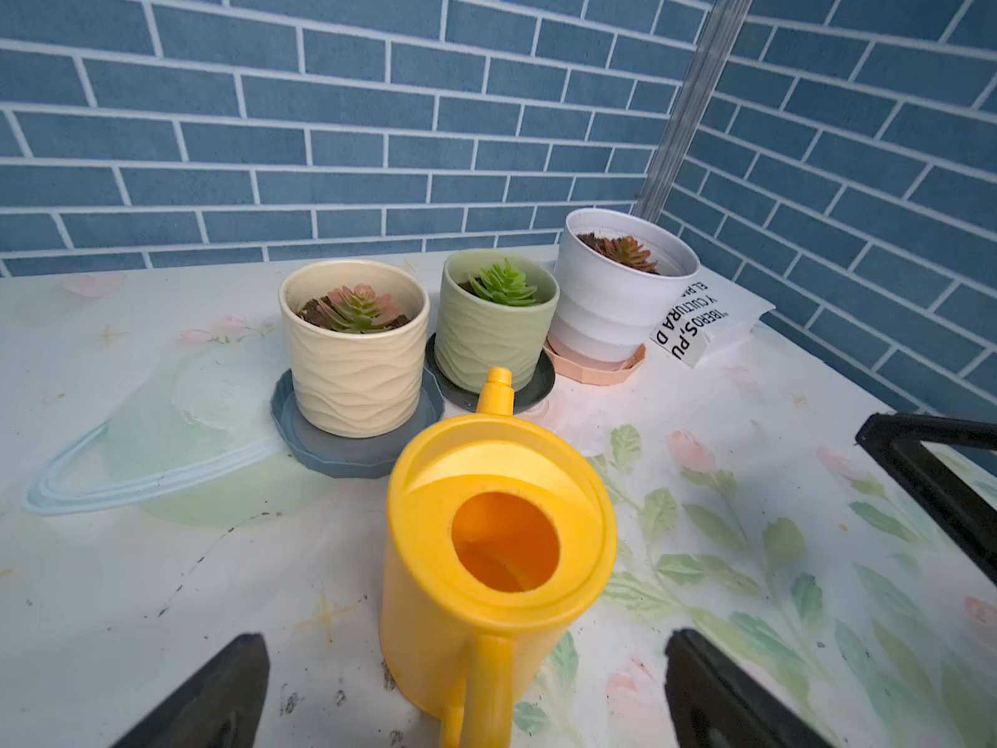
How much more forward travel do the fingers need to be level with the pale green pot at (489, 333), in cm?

Something like 25.7 cm.

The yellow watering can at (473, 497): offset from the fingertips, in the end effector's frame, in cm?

Shift 0.3 cm to the right, 2.1 cm down and 7.2 cm forward.

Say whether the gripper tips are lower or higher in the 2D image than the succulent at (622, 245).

The gripper tips are lower in the 2D image.

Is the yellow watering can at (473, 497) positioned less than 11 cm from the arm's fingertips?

yep

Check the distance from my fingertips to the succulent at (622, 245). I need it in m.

0.394 m in a straight line.

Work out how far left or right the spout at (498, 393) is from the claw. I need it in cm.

1.8 cm to the right or so.

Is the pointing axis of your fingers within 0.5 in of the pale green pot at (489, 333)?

nope

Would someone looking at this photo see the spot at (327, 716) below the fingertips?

Yep.

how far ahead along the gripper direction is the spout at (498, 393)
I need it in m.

Looks like 0.142 m.

